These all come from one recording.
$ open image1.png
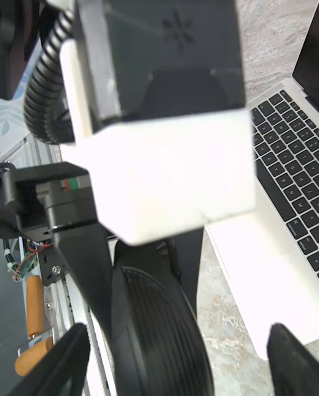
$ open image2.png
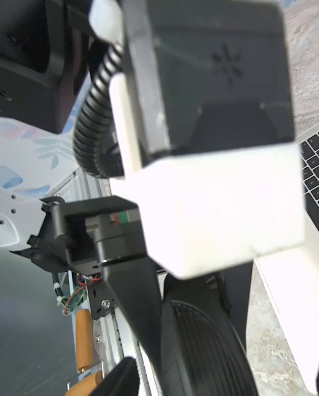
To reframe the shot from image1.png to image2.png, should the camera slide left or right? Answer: left
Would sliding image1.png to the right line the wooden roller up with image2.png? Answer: yes
